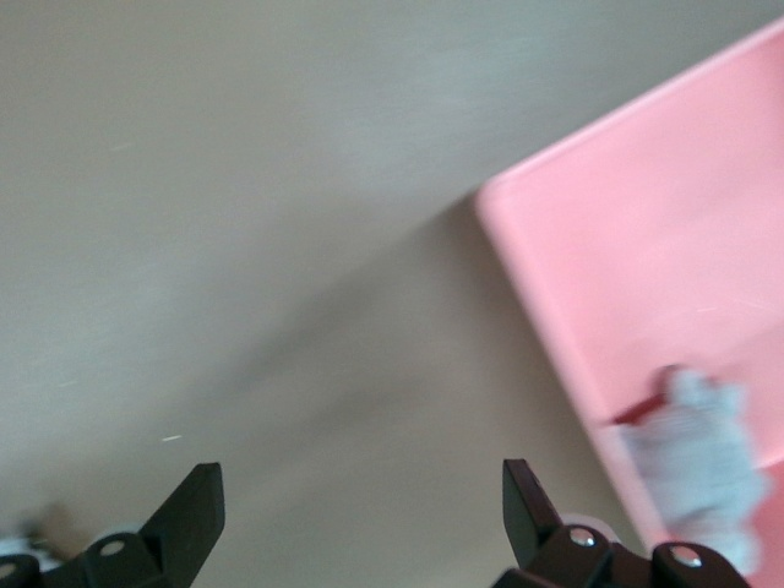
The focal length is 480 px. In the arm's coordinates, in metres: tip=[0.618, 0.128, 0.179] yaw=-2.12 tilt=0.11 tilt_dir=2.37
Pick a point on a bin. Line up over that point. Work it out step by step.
Bin: at (662, 268)
Spot straight below the gripper: (383, 323)
Error right in the image ≈ 0.198 m
Error up in the image ≈ 0.034 m
Image right, in the arm's axes = (cos(yaw), sin(yaw)) = (cos(-2.12), sin(-2.12)) = (-0.522, -0.853)
Image up, in the arm's axes = (-sin(yaw), cos(yaw)) = (0.853, -0.522)
Move = error right × image right + error up × image up = 0.198 × (-0.522, -0.853) + 0.034 × (0.853, -0.522) = (-0.074, -0.187) m
Goal = tip + move = (0.618, 0.128) + (-0.074, -0.187) = (0.544, -0.059) m
Length of the move = √((-0.074)² + (-0.187)²) = 0.201 m
Lined up before the move (within 0.02 m)? 0.201 ≥ 0.02, so no
